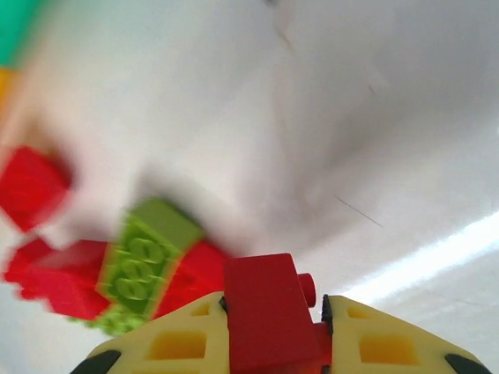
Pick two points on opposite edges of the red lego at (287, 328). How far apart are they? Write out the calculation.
Actual size ≈ 2.1 cm
Opposite edges: (229, 333), (326, 325)
Size in pixels = sqrt((326 - 229)^2 + (333 - 325)^2) = 97 px
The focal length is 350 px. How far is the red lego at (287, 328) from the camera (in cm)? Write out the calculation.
Distance from the camera = focal length * actual size / size in pixels = 350 * 2.1 / 97 = 7.6 cm
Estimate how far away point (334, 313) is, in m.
0.079
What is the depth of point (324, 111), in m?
0.127
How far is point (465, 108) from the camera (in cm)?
10.9
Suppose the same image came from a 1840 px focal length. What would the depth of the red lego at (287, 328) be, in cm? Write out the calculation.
Distance from the camera = focal length * actual size / size in pixels = 1840 * 2.1 / 97 = 39.8 cm
